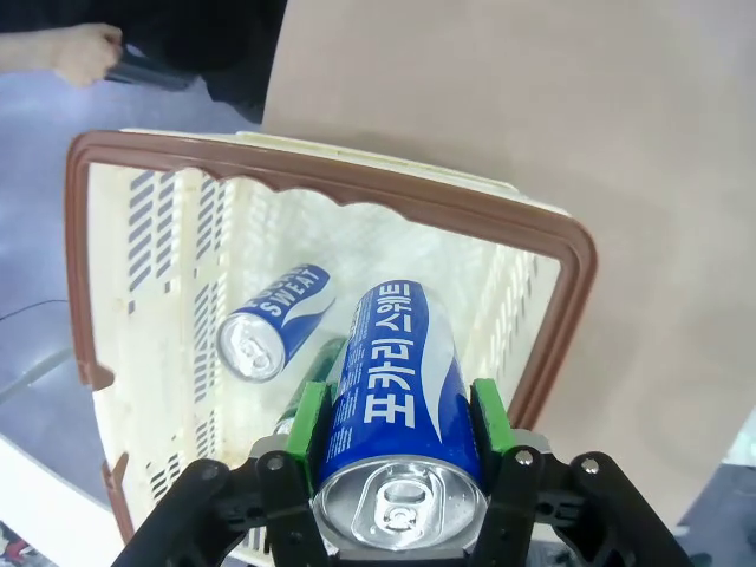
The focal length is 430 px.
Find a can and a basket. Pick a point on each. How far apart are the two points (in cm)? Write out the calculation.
Can: pixel (399, 469), depth ≈ 10.4 cm
Basket: pixel (182, 221), depth ≈ 28.8 cm
Difference in the image plane ≈ 17.7 cm
Depth difference = 28.8 − 10.4 = 18.4 cm
Total distance = √(difference in the image plane² + depth difference²) = √(17.7² + 18.4²) = 25.5 cm
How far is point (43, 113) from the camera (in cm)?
115.7
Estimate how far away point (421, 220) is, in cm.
15.4
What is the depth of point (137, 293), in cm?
25.2
